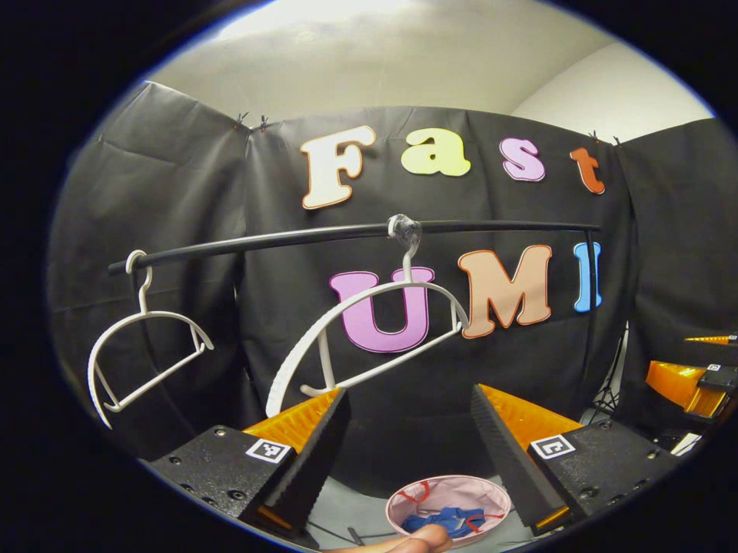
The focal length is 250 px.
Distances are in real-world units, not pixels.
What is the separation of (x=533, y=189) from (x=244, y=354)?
1.170m

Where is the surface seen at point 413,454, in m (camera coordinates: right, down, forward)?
(0.129, 0.755, 0.679)

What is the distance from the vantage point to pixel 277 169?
723 mm

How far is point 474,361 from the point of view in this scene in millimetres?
682

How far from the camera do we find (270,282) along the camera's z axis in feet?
2.339

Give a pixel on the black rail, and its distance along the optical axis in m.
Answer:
[347, 233], 0.268 m

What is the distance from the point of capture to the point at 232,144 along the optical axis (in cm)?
66.4

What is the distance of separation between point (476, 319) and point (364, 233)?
0.553 m

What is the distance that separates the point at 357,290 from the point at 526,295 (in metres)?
0.532

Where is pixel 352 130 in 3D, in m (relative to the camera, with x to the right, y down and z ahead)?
(-0.080, -0.568, 0.706)

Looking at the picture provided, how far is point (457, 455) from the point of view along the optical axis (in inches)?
26.49

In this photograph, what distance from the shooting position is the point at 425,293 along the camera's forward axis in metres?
0.706

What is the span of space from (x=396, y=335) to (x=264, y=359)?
43.7 cm

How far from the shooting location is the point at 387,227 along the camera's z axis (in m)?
0.274

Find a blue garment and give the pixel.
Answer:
(447, 521)

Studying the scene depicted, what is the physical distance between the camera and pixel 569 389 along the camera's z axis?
580 mm

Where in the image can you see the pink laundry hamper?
(409, 497)
